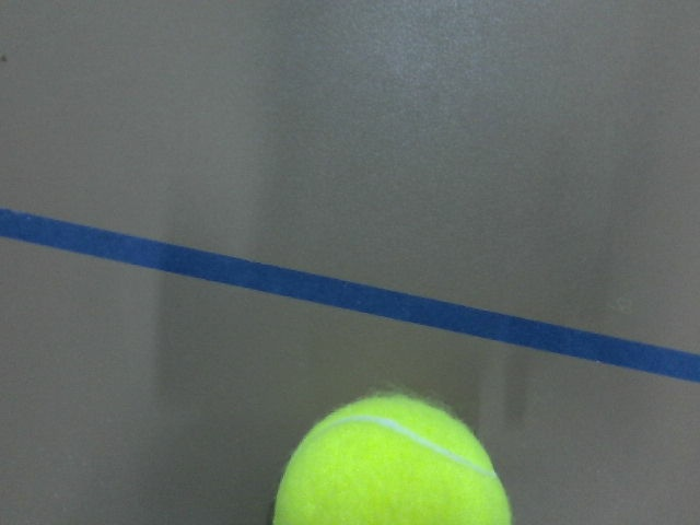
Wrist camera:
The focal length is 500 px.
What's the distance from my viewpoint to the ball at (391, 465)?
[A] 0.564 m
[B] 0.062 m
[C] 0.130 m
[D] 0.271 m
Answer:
[C] 0.130 m
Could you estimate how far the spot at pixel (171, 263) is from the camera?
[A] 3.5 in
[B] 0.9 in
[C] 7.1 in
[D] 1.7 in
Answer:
[C] 7.1 in
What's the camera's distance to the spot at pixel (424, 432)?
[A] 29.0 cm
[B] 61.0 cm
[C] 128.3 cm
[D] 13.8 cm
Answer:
[D] 13.8 cm
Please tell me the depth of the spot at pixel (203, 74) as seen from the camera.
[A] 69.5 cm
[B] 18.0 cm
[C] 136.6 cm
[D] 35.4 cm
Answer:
[B] 18.0 cm
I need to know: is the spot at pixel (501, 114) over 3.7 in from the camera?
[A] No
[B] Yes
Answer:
[B] Yes
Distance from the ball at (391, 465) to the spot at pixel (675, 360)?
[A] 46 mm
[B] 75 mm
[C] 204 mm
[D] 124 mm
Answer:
[D] 124 mm
